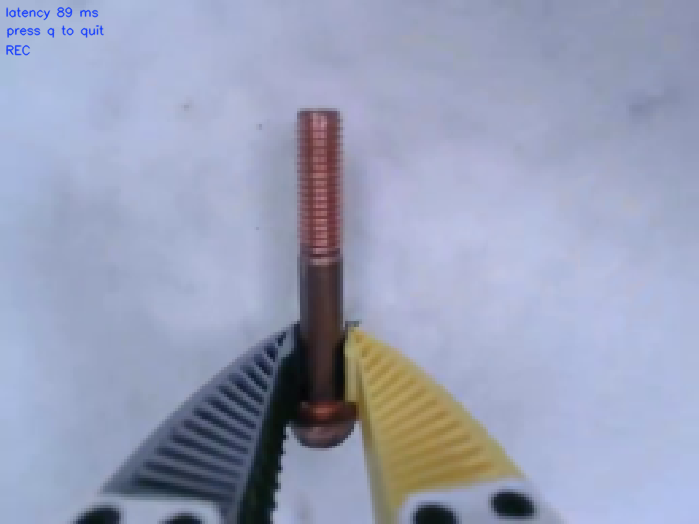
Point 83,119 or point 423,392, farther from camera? Point 83,119.
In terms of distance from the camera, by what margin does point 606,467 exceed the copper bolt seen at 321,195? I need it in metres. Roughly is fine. 0.05 m.
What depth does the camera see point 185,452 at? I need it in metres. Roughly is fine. 0.09 m.
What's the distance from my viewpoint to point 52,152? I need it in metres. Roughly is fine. 0.14 m.
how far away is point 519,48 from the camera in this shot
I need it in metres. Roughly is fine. 0.12 m.
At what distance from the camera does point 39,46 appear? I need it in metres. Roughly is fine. 0.13 m.
